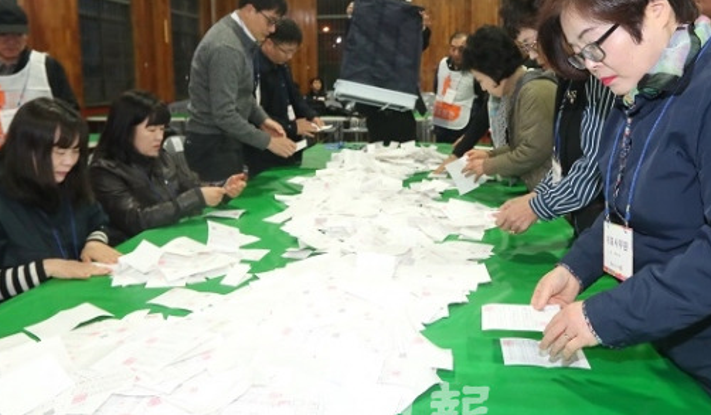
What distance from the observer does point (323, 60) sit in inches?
391

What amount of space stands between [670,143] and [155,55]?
7.99 m

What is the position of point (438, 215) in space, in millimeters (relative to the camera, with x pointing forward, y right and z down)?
(2241, 285, 29)

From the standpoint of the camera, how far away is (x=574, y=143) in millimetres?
1969

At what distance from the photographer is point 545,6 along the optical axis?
3.55 feet

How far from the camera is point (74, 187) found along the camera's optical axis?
1.94 meters

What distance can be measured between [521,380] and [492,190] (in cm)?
180

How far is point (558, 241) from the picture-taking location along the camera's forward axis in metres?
2.01

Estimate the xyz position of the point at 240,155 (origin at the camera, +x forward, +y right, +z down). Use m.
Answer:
(3.38, -0.60, -0.27)

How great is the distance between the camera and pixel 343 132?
7346 millimetres

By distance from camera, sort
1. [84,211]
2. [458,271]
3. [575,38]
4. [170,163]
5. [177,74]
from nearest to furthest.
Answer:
1. [575,38]
2. [458,271]
3. [84,211]
4. [170,163]
5. [177,74]

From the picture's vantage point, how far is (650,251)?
1103 mm

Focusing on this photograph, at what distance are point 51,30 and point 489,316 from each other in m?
5.93

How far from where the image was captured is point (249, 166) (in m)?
3.63

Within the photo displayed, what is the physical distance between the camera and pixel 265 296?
140 centimetres

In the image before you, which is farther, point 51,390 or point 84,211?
point 84,211

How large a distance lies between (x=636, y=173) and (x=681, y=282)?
22 cm

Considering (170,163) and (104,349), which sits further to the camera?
(170,163)

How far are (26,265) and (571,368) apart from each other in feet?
4.47

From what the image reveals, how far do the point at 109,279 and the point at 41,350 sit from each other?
48 centimetres

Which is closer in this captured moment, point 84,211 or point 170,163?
point 84,211

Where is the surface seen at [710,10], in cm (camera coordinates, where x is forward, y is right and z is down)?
(288, 157, -87)

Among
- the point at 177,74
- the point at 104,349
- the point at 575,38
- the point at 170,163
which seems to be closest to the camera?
the point at 575,38
